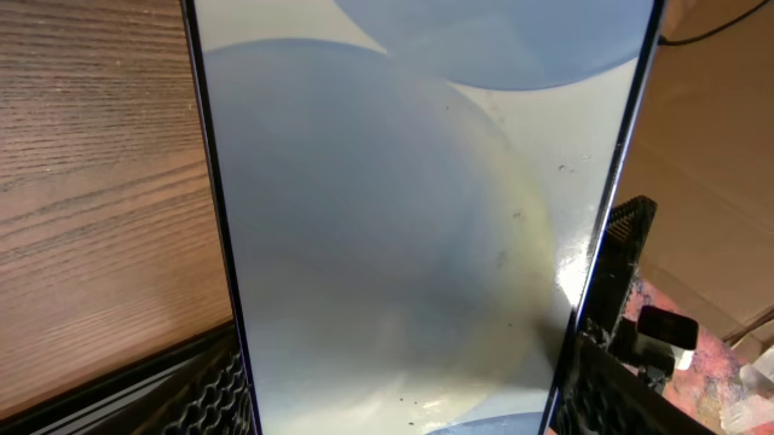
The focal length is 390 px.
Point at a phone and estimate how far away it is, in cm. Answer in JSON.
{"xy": [417, 122], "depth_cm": 7.2}
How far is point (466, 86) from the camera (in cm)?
7.0
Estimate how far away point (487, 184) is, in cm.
7.7
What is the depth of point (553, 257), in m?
0.083
